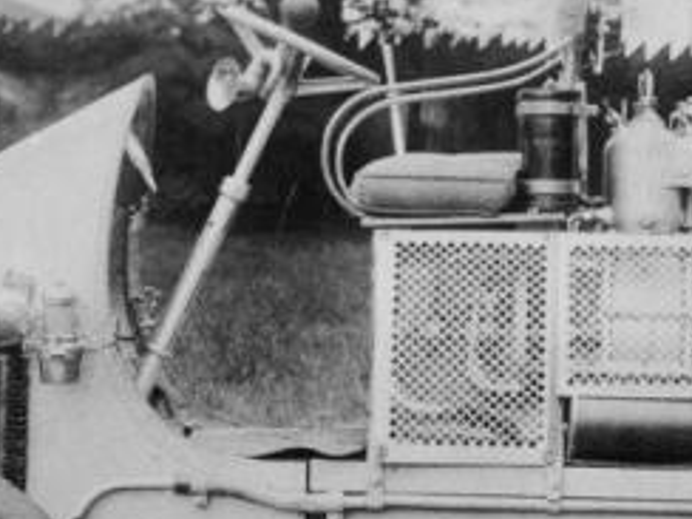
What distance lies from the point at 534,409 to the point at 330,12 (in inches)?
361

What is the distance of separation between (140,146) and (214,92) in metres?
0.27

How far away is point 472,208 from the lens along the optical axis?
4018 millimetres

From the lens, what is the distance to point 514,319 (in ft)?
13.1

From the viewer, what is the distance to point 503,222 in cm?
404

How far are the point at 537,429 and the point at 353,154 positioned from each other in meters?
9.92

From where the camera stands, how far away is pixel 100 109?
4147mm

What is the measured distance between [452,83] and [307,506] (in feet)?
3.00

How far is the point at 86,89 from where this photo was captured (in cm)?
1395

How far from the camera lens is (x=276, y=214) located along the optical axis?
43.6 ft

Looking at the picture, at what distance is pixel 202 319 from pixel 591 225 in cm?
685

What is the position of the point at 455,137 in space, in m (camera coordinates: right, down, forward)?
(0.75, -0.84, 14.60)

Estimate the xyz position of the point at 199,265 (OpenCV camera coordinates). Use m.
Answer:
(-0.28, 0.01, 4.16)

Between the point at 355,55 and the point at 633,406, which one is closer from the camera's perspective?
the point at 633,406

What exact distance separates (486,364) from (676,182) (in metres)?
0.50

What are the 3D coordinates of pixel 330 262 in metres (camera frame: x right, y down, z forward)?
(-0.09, 0.02, 12.16)

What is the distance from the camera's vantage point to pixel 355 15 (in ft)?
42.6

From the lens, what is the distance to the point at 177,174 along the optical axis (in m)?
13.6

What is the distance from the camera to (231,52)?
12657mm

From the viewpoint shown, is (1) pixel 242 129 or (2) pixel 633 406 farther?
(1) pixel 242 129

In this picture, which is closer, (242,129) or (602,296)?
(602,296)
